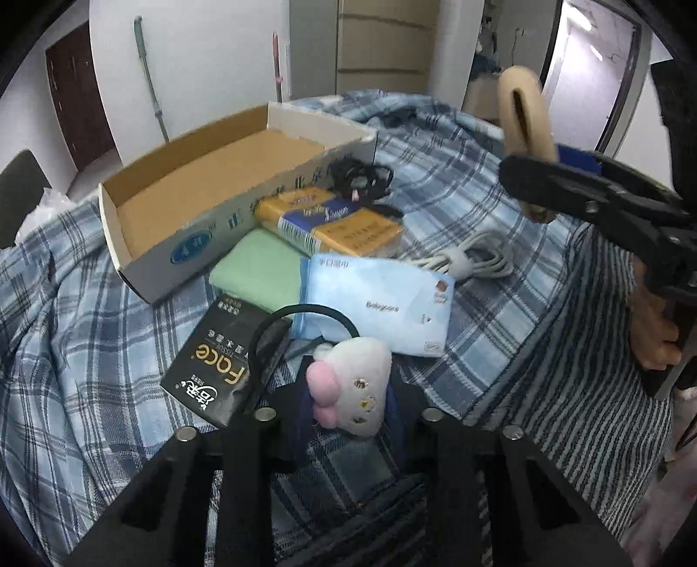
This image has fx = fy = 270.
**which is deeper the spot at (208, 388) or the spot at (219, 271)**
The spot at (219, 271)

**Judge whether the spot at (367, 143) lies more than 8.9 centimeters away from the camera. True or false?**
True

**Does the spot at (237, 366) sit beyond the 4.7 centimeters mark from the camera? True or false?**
True

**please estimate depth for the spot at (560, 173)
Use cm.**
6.5 centimeters

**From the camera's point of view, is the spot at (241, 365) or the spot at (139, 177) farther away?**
The spot at (139, 177)

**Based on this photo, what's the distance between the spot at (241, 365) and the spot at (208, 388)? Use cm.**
2.0 centimeters

